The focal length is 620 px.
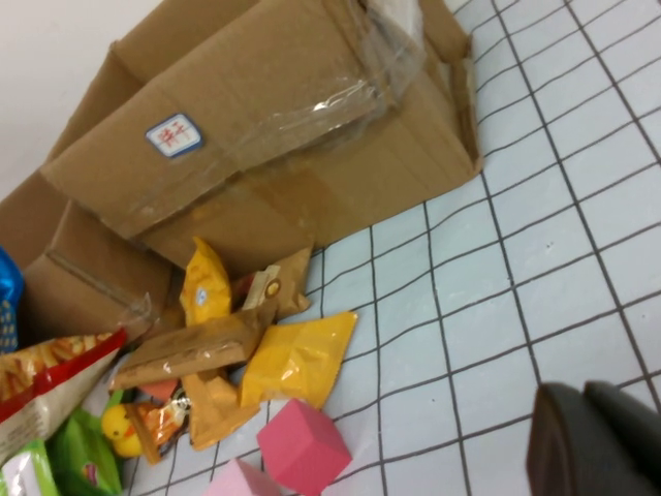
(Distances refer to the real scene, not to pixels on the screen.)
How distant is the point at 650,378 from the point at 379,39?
0.23 meters

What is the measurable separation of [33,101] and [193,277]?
0.27 meters

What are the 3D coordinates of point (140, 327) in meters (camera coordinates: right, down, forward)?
(-0.155, 0.055, 0.522)

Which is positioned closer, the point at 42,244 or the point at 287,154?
the point at 287,154

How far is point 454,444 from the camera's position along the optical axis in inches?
13.29

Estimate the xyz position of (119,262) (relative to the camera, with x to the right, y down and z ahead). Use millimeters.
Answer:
(-167, 2, 503)

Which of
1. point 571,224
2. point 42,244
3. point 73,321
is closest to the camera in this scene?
point 571,224

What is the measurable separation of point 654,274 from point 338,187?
0.704 feet

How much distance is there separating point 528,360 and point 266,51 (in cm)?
22.4

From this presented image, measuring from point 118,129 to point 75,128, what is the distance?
0.355 ft

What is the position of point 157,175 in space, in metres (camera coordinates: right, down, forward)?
(-0.121, -0.061, 0.446)

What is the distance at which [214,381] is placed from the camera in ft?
1.49

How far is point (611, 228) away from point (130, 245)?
363 millimetres

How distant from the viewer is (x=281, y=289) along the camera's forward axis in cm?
49.2

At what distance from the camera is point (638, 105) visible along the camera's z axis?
391mm

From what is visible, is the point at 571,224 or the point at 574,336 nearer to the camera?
the point at 574,336

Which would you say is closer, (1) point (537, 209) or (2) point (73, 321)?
(1) point (537, 209)

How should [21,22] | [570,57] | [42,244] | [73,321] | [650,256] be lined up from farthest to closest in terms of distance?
[42,244]
[21,22]
[73,321]
[570,57]
[650,256]

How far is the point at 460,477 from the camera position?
1.067 ft

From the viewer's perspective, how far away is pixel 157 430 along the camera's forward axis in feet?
1.59

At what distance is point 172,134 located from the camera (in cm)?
41.4

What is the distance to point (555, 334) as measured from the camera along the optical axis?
337 mm

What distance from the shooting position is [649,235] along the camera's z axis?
336 mm
